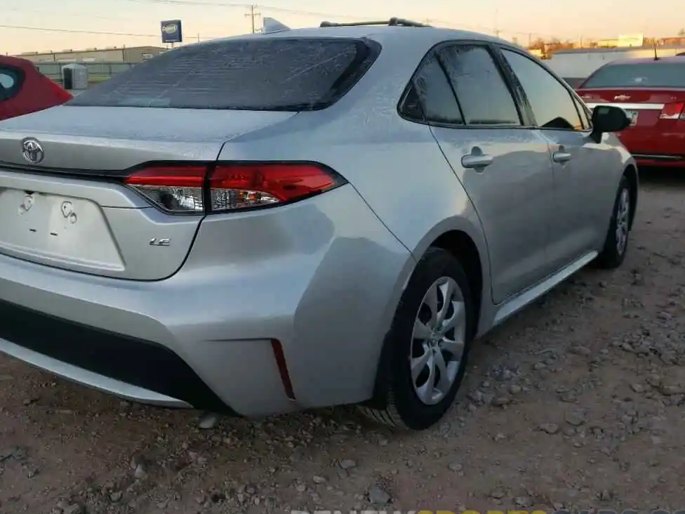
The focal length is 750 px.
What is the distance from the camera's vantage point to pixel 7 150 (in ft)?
8.08

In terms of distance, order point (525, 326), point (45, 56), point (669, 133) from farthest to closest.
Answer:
point (45, 56), point (669, 133), point (525, 326)

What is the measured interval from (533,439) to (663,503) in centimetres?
51

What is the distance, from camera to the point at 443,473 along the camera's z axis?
2.62m

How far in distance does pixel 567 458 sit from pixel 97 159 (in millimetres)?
1904

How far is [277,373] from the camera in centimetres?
221

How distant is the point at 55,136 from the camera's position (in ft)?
7.65

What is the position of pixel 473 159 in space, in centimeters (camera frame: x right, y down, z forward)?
(52, -39, 297)

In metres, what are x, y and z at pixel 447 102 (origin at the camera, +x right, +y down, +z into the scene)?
(0.42, -0.62, 3.00)

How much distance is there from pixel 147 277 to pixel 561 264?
2.50m

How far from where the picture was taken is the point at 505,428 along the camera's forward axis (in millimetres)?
2935

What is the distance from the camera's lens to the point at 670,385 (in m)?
3.30

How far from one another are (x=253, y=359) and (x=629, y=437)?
1.54 m

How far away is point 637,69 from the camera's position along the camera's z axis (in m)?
8.45

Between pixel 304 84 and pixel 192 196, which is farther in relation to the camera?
pixel 304 84

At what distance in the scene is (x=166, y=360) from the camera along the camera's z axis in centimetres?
215

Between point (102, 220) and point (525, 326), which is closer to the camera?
point (102, 220)

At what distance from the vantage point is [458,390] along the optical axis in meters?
3.18

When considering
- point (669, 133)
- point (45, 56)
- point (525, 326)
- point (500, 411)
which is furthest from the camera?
point (45, 56)

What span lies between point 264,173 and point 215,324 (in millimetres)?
452

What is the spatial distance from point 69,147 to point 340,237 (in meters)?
0.89

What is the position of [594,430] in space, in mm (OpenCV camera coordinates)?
(953, 658, 2917)

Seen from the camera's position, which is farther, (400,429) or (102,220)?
(400,429)
